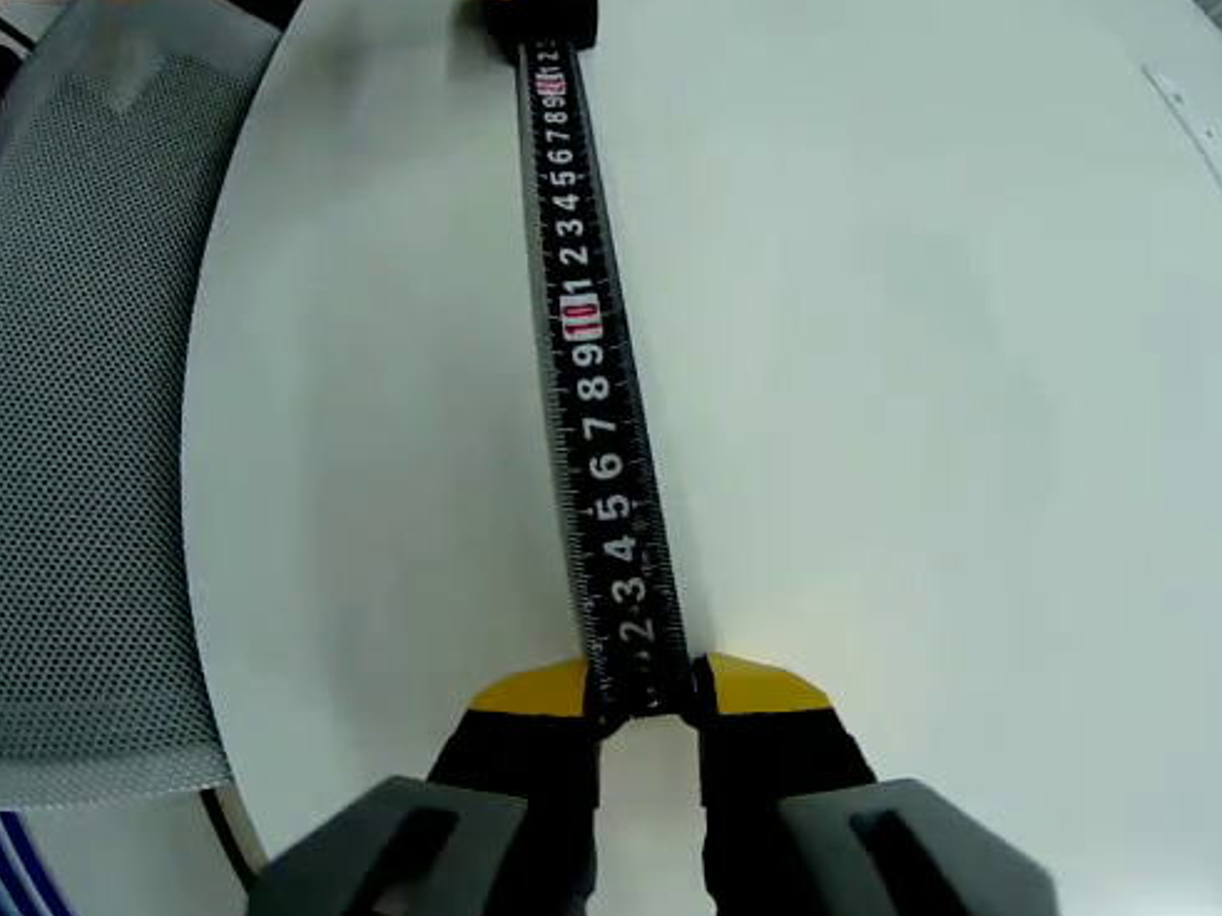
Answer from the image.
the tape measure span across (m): 0.02
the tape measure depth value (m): 0.12
